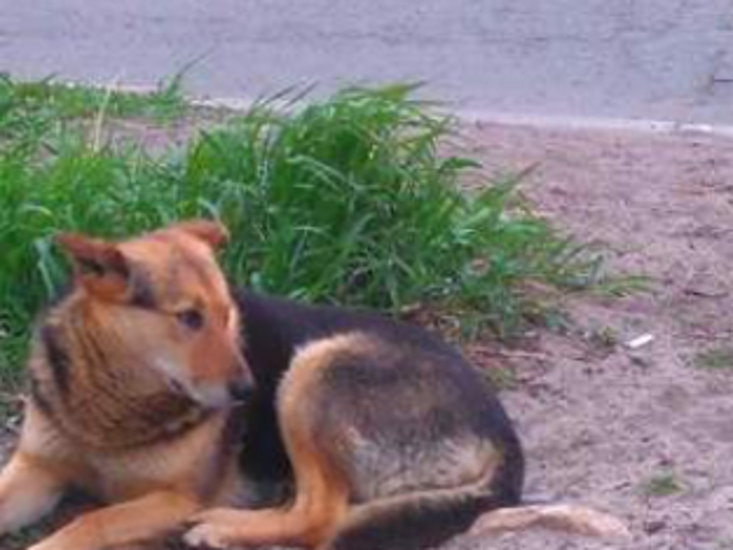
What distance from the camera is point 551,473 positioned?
583 cm

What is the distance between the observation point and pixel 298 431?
566cm

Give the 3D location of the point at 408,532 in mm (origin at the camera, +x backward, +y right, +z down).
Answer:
(-5442, 96, 583)

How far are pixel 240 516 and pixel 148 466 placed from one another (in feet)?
0.83

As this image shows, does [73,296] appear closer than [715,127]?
Yes

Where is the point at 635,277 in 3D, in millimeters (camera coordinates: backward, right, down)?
(-6801, 757, 7)

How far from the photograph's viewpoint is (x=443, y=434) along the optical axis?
556cm

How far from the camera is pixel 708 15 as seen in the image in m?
9.68

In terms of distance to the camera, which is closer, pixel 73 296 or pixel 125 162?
pixel 73 296

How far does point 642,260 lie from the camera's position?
22.7ft

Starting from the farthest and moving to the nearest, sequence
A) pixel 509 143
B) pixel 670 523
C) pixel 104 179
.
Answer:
pixel 509 143 → pixel 104 179 → pixel 670 523

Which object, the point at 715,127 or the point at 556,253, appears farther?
the point at 715,127

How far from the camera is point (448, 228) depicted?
21.5 ft

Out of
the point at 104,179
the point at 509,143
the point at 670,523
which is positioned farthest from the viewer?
the point at 509,143

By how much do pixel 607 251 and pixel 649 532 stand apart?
1781mm

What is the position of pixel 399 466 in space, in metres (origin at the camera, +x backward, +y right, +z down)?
(-5.57, 0.08, 0.44)

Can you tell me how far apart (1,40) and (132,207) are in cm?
274

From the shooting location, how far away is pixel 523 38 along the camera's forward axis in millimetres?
9307

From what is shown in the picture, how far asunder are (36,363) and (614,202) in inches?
90.4

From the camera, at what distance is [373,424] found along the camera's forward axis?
18.3 ft

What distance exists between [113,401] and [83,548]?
43 centimetres

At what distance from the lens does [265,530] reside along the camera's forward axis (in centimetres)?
550

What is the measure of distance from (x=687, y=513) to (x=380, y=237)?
1.46 meters
